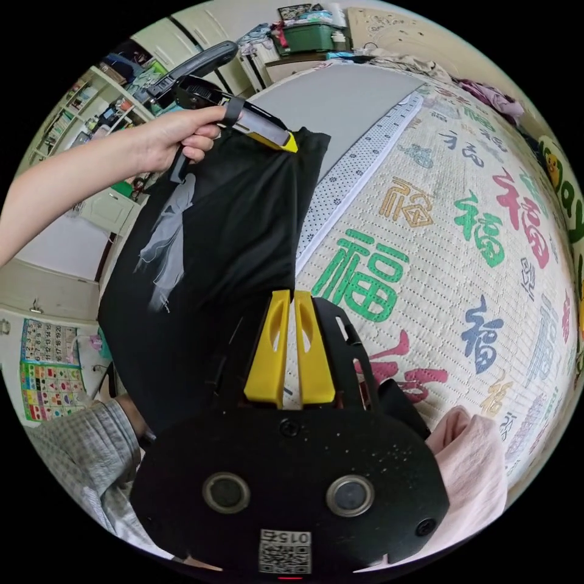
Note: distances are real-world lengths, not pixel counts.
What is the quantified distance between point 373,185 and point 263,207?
149mm

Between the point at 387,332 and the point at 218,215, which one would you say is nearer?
the point at 387,332

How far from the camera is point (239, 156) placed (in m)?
0.239

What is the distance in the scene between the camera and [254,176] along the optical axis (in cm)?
21.6

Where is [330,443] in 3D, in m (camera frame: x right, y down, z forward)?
(0.011, 0.044, 0.040)

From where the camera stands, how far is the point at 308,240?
0.621 feet

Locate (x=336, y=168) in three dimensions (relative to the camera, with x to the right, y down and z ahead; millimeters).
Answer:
(59, -178, 195)

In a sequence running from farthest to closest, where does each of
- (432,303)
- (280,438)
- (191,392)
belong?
(191,392)
(432,303)
(280,438)

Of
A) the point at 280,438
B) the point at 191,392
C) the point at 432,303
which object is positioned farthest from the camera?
the point at 191,392

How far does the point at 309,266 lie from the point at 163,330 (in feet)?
0.806

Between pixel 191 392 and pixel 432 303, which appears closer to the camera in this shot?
pixel 432 303

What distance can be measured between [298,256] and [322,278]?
3.6cm

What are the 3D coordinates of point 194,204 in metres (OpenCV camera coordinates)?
(-0.175, -0.161, 0.248)

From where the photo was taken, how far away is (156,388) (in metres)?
0.219

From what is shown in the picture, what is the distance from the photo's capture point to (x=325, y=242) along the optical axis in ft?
0.625

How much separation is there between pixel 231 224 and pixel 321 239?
0.123 m

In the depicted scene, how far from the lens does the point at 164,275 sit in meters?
0.238

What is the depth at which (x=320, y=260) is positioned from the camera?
18.9 centimetres

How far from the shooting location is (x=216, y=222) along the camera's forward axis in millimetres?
221

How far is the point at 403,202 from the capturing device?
169 millimetres

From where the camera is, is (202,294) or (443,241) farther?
(202,294)

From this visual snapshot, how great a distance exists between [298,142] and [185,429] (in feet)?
1.094

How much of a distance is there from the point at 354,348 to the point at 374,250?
0.444 feet
